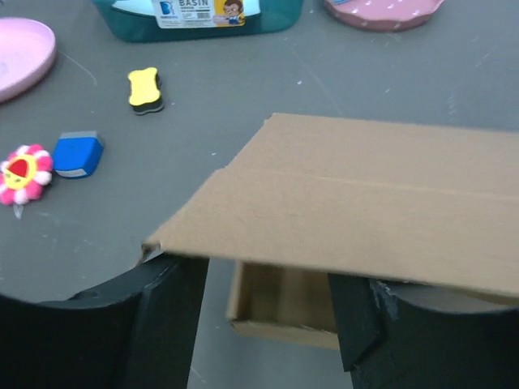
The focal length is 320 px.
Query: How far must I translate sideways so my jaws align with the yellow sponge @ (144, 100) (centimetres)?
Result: Roughly 14.9 cm left for the yellow sponge @ (144, 100).
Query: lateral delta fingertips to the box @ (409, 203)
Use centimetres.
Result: Roughly 5.8 cm right for the box @ (409, 203).
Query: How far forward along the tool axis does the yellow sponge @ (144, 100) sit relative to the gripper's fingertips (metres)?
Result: 0.254 m more.
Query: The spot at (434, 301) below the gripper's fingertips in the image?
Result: Yes.
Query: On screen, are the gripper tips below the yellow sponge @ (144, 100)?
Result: Yes.
